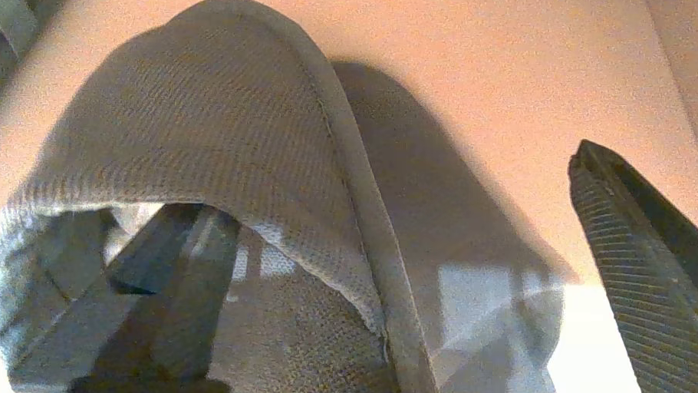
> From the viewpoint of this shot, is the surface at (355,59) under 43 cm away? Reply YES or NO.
YES
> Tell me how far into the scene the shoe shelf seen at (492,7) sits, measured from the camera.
36.2 cm from the camera.
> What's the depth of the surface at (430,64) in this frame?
Roughly 33.0 cm.
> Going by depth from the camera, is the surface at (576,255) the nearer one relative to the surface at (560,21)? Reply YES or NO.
YES
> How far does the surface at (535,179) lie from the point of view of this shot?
Somewhere near 31.2 cm.
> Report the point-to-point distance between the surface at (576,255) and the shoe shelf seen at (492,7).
Somewhere around 19.1 cm.
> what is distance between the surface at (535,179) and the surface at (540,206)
1.9 cm
